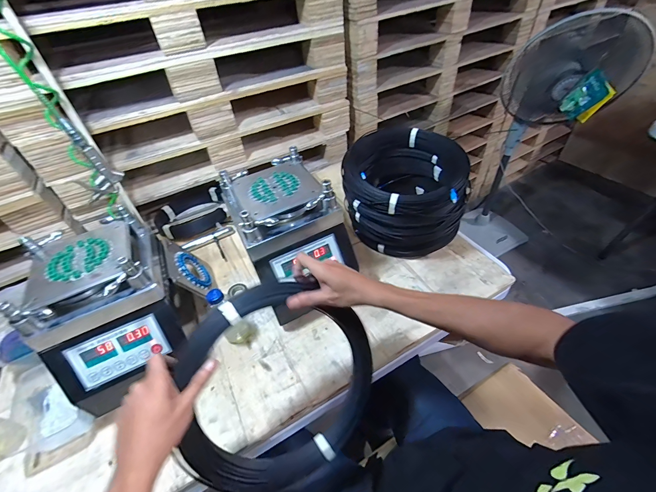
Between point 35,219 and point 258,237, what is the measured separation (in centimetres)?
84.6

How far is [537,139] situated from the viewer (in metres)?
2.03

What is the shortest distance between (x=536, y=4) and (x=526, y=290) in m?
1.29

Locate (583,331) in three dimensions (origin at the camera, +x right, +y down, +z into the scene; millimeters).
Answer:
(292, 97, 345)

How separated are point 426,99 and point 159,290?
1378 mm

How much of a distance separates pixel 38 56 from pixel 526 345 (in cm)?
111.4

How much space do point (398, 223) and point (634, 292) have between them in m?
1.69

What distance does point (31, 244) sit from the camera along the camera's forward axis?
597 mm

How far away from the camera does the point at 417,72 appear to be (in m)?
1.29

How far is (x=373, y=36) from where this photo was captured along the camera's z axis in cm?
104.7

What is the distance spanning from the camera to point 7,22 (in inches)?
25.36

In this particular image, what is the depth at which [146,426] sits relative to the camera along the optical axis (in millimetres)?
362

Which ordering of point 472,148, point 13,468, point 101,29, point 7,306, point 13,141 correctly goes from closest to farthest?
point 7,306, point 13,468, point 13,141, point 101,29, point 472,148

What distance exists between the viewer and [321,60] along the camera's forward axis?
3.394 ft

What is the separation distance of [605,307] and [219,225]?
6.255 feet

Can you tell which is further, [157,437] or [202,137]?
[202,137]

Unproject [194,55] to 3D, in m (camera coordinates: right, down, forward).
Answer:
(-0.379, -0.539, 0.859)

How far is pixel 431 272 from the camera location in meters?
0.81

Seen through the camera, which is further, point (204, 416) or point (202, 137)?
point (202, 137)

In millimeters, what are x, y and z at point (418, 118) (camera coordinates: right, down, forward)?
(442, -625, 1484)

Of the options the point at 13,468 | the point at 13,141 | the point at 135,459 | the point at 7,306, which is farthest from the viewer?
the point at 13,141

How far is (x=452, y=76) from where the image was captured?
1365 mm

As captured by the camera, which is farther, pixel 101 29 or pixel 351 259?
pixel 101 29
